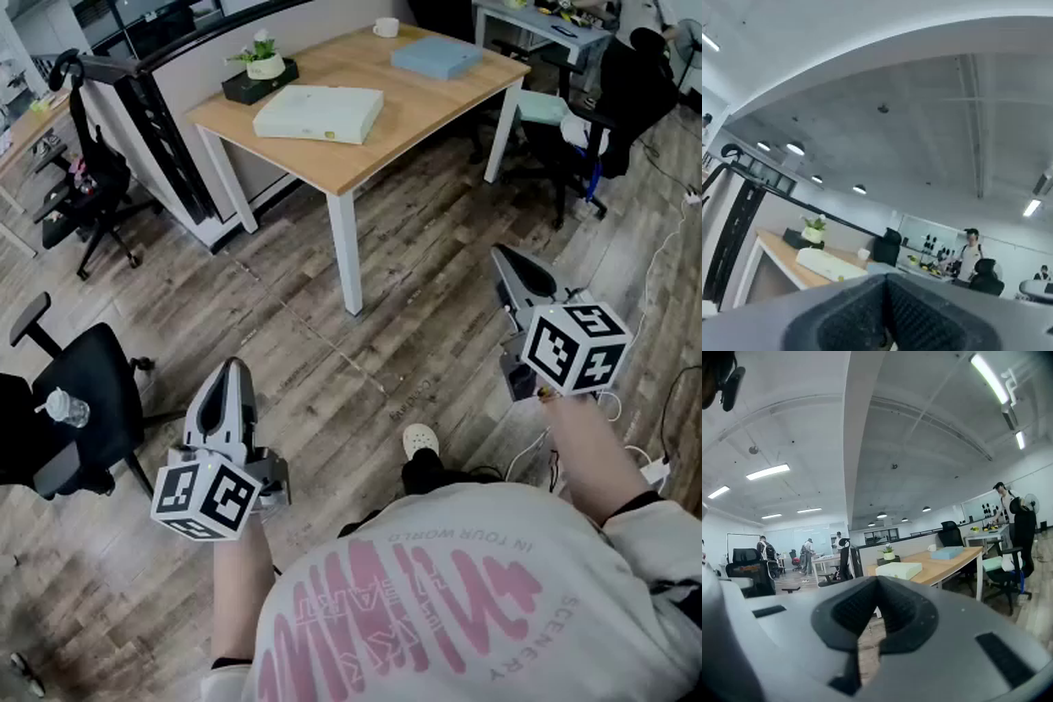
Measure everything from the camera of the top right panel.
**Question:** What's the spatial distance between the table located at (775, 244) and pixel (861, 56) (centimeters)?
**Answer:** 142.2 centimeters

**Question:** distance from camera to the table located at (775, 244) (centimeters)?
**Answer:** 88.3 centimeters

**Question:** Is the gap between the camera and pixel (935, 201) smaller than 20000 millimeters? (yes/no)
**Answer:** yes

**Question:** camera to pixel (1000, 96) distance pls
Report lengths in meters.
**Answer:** 2.271 meters

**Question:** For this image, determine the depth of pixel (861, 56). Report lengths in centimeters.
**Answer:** 128.1 centimeters

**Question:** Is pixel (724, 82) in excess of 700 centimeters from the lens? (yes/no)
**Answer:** no

